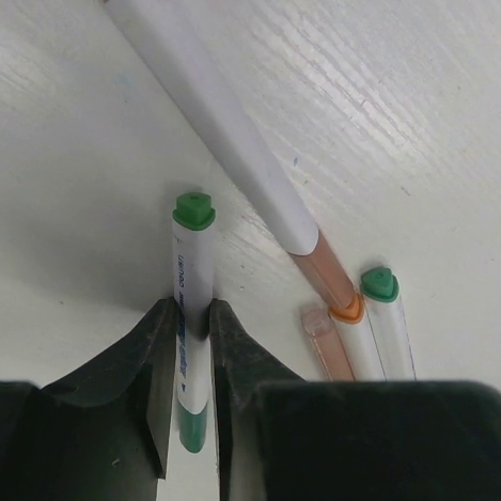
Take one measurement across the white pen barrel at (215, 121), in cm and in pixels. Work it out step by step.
Real span ~ 1.4 cm
Opposite edges: (199, 134), (240, 103)
Span in pixels = sqrt((240 - 199)**2 + (134 - 103)**2) = 51 px
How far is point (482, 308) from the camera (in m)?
0.169
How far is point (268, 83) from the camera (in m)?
0.110
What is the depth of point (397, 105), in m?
0.117
